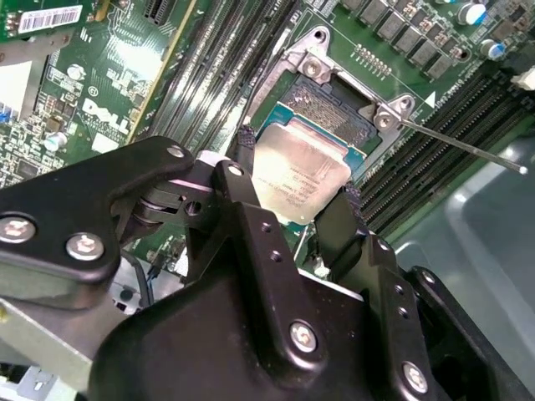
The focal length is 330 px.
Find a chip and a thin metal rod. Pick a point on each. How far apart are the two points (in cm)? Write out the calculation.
Chip: at (292, 183), depth ≈ 14.6 cm
Thin metal rod: at (468, 149), depth ≈ 12.7 cm
Gap across the image ≈ 6.8 cm
Depth gap = 14.6 - 12.7 = 1.9 cm
Distance = √(gap across the image² + depth gap²) = √(6.8² + 1.9²) = 7.1 cm
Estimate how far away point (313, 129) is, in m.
0.139
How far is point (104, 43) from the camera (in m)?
0.161
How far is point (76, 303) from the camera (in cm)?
6.0
